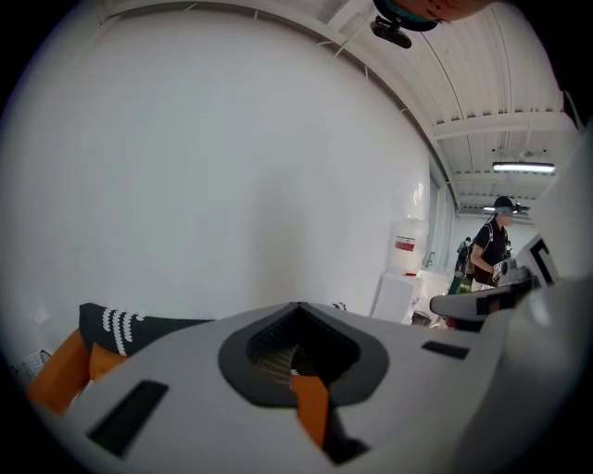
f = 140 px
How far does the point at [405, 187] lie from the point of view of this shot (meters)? 1.026 m from the camera.
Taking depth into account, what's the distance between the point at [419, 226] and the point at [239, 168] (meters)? approx 1.148 m
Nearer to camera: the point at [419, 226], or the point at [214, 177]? The point at [214, 177] is closer to the camera.
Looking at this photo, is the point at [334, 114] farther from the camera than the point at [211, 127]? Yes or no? yes
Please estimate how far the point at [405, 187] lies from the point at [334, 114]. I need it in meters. They're about 0.886 m apart.
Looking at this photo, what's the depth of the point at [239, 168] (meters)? Looks like 0.491 m.
